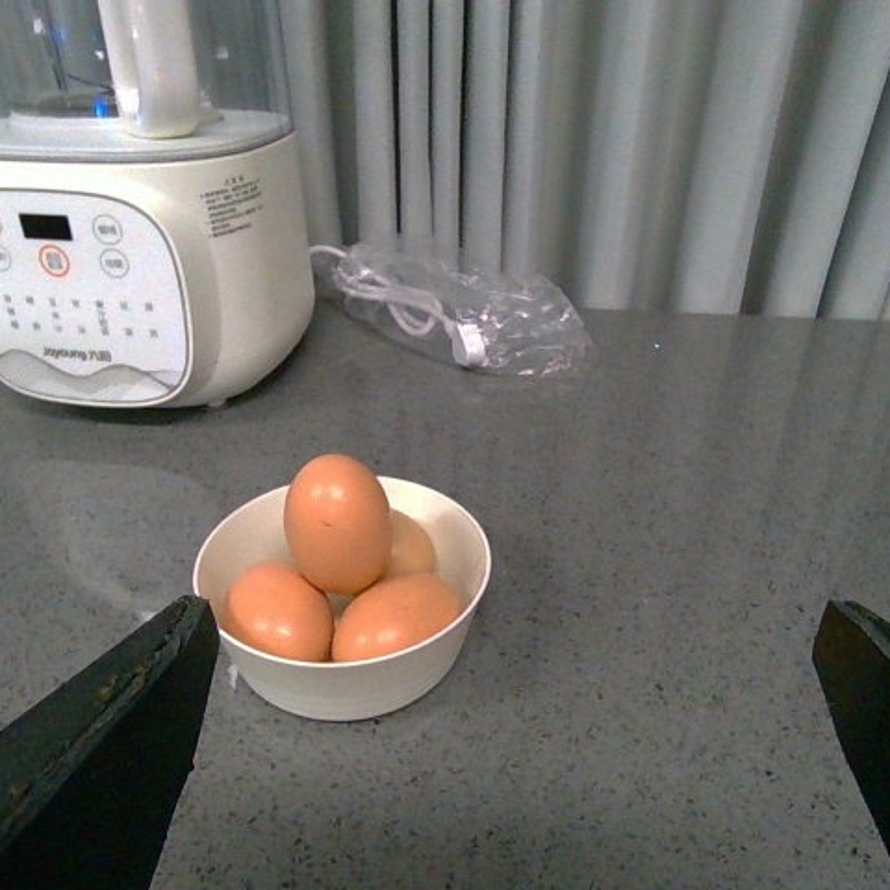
horizontal and vertical fingertip correction for the bowl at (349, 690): 1.7 inches to the left, 5.5 inches down
the egg at (336, 501) forward distance from tips along the gripper's pointing direction: 6.3 inches
L/R of the egg at (336, 501) w.r.t. gripper: left
